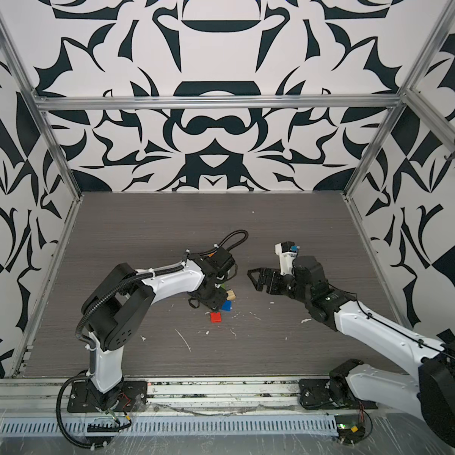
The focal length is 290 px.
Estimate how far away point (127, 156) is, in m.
1.15
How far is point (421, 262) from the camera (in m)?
0.88
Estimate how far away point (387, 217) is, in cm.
101.6
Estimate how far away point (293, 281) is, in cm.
73.3
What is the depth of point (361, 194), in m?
1.23
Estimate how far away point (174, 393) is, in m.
0.77
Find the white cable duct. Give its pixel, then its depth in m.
(279, 425), 0.715 m
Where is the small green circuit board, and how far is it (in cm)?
(351, 429), 71.4 cm
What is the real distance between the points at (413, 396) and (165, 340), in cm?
59.5
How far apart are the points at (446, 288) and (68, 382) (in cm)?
99.8
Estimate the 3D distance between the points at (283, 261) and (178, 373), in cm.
42.5
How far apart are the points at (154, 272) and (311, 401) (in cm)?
55.4
